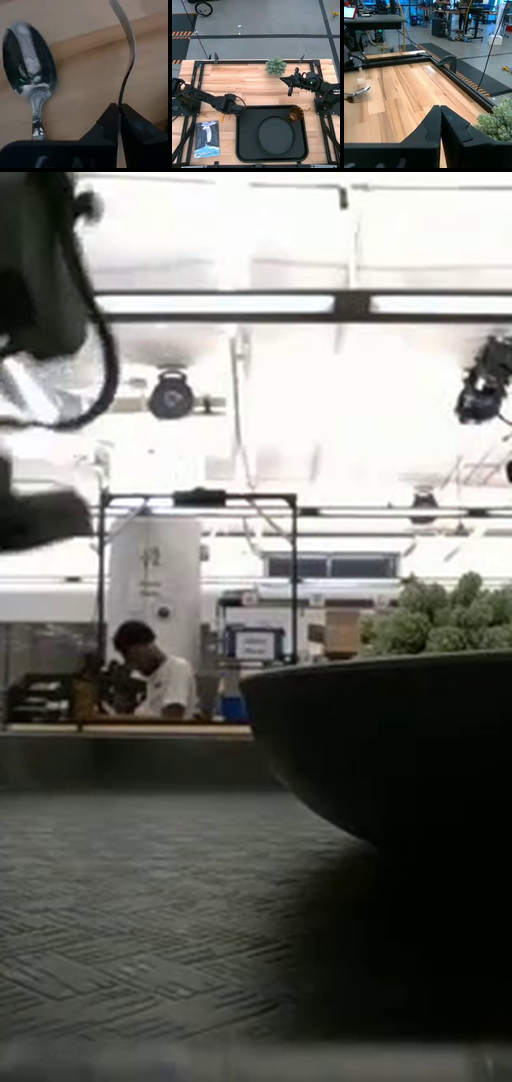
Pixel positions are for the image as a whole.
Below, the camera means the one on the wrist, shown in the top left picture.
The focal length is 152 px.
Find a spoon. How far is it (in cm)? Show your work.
Pixel: (30, 65)
Endpoints: (11, 88), (56, 71)
Span in pixels = √((56 - 11)² + (88 - 71)²) = 48 px
Actual span ≈ 3.7 cm
Distance = focal length × actual span / span in pixels = 152 × 3.7 / 48 = 11.7 cm
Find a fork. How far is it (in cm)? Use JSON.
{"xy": [132, 50], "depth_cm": 13.0}
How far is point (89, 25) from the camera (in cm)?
12.7
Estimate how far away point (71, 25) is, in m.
0.126
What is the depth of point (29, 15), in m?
0.123
